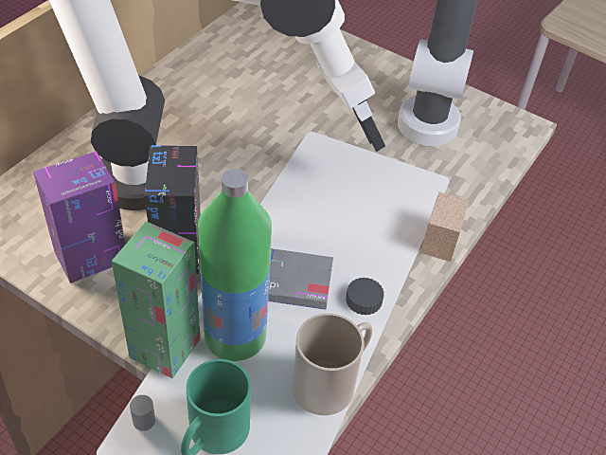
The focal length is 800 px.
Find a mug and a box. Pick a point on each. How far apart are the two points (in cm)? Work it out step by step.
Mug: at (217, 396), depth ≈ 104.9 cm
Box: at (444, 227), depth ≈ 119.4 cm
Offset in the image plane ≈ 39.2 cm
Depth offset = 119.4 − 104.9 = 14.5 cm
Total distance = √(offset in the image plane² + depth offset²) = √(39.2² + 14.5²) = 41.8 cm
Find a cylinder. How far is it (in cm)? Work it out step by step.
Location: (142, 412)
Edges: (139, 396), (145, 429)
Apparent span = √((145 − 139)² + (429 − 396)²) = 34 px
Physical span ≈ 4.5 cm
Depth = focal length × physical span / apparent span = 800 × 4.5 / 34 = 105.9 cm
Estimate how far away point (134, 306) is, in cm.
98.7
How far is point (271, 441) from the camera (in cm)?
102.7
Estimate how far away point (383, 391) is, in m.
1.994
